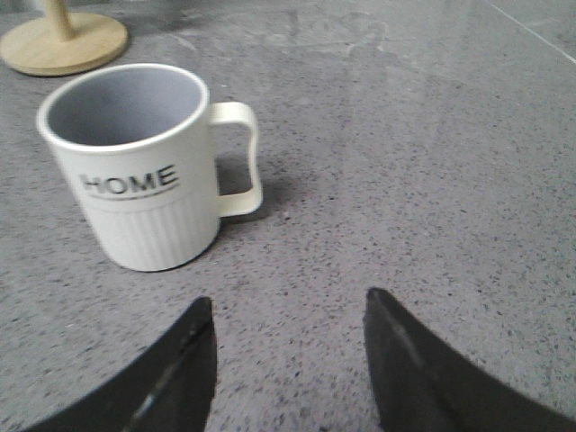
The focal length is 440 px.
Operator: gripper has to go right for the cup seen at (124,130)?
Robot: no
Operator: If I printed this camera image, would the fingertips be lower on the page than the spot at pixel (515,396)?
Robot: no
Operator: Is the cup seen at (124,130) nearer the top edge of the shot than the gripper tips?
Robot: yes
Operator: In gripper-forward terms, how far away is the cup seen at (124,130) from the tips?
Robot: 165 millimetres
